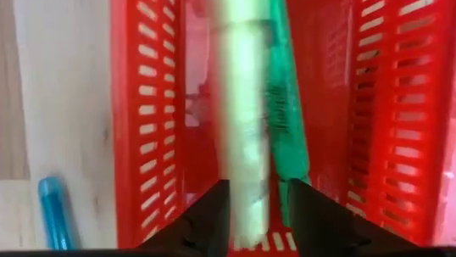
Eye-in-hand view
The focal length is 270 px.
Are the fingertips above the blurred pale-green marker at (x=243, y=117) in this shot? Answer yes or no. No.
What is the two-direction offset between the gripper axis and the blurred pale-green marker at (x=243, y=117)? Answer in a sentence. It's 7 mm to the left and 25 mm up in the gripper's frame.
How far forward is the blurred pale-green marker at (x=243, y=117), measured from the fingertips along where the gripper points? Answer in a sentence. Moving straight along its axis, the tool tip reaches the level of the blurred pale-green marker at (x=243, y=117) after 15 mm.
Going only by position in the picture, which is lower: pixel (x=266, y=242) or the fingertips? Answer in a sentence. Pixel (x=266, y=242) is lower in the picture.
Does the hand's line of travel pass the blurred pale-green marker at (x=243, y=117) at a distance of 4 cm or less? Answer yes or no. yes
